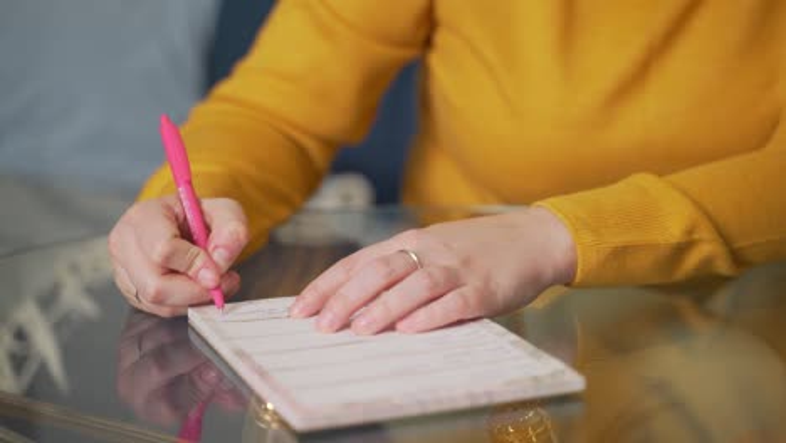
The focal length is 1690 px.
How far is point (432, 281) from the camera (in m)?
1.088
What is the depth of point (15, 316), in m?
1.227
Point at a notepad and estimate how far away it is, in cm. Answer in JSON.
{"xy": [377, 364], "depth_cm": 99.5}
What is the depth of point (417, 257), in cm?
112.4
